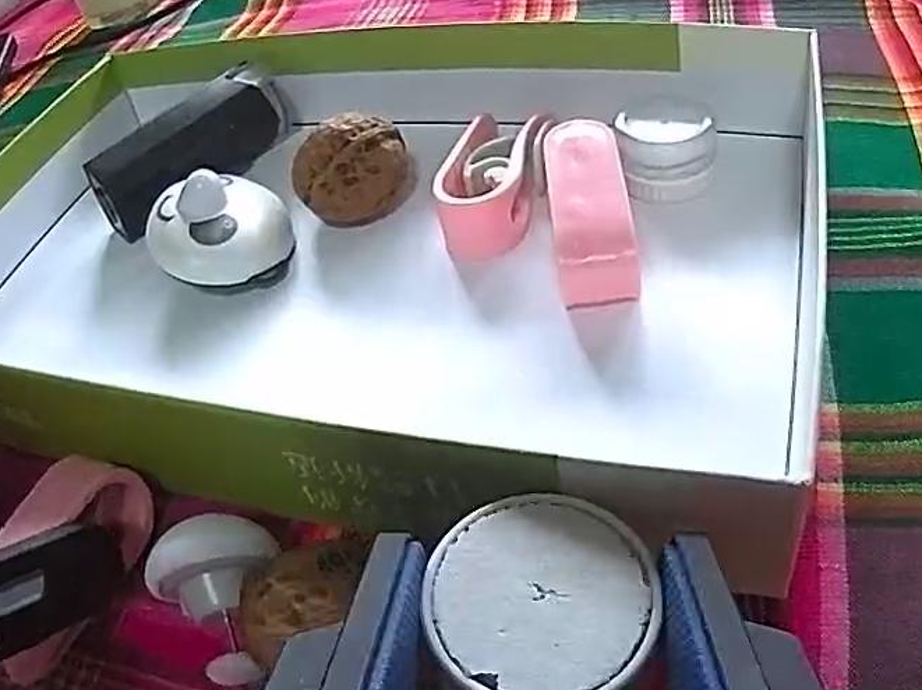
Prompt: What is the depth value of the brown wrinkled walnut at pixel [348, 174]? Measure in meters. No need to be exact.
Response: 0.22 meters

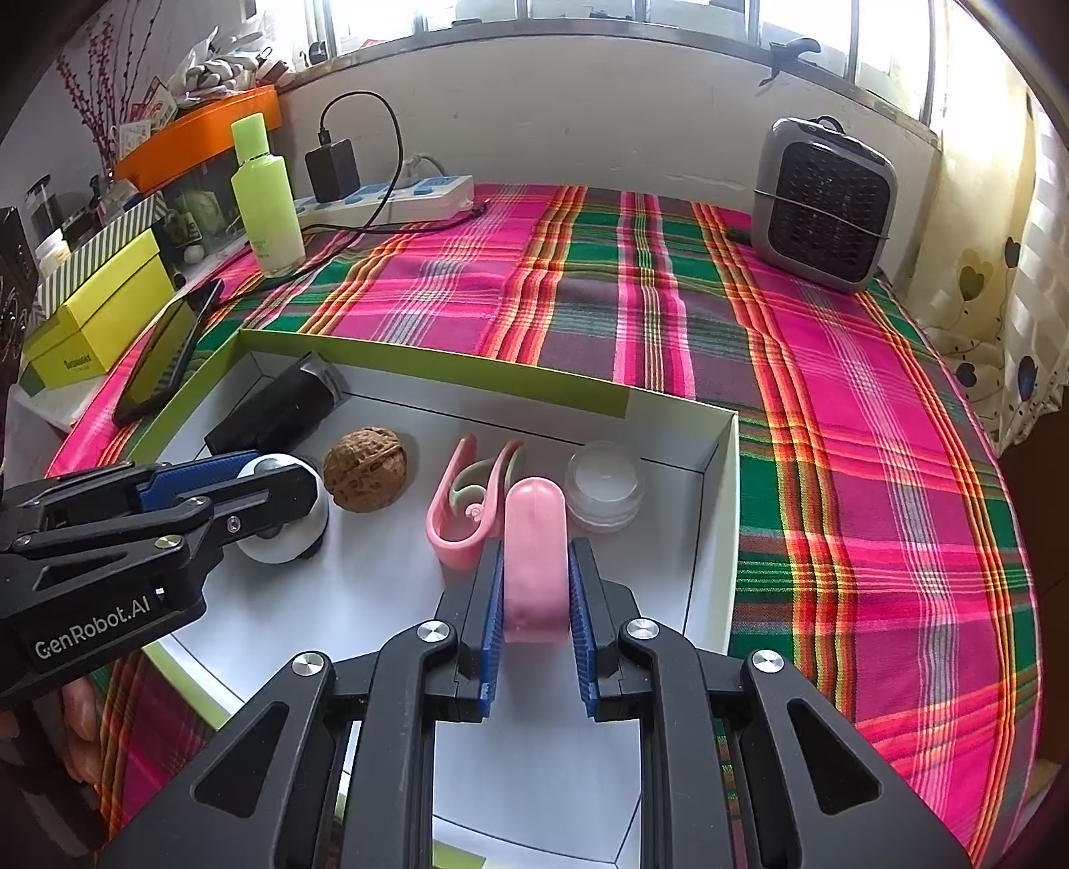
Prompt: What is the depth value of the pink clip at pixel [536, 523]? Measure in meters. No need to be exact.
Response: 0.11 meters

